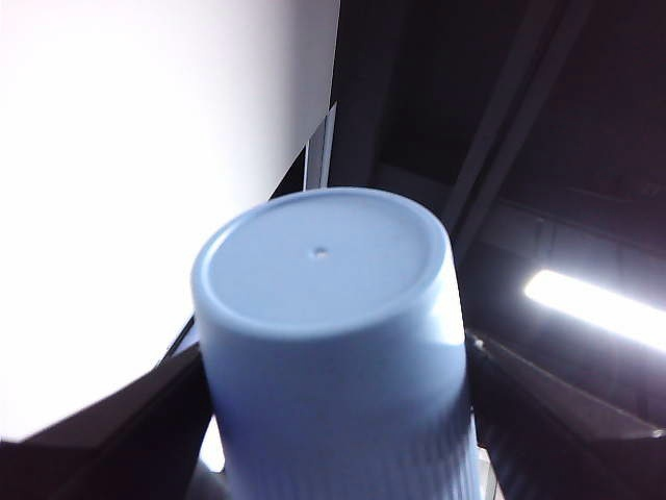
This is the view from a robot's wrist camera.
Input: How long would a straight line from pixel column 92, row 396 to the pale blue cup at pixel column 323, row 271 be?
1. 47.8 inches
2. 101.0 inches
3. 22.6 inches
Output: 1
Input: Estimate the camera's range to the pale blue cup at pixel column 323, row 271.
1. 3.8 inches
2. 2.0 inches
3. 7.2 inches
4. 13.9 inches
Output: 1
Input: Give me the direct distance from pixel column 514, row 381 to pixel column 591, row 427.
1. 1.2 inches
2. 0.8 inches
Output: 2
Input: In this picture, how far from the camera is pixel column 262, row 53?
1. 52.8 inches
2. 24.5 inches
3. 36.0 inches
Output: 1
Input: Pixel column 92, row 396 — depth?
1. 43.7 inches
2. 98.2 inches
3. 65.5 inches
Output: 1
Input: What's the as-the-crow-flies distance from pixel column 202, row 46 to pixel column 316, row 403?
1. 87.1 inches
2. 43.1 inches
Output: 2
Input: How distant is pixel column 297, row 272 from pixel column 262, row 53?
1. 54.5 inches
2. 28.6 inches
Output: 1
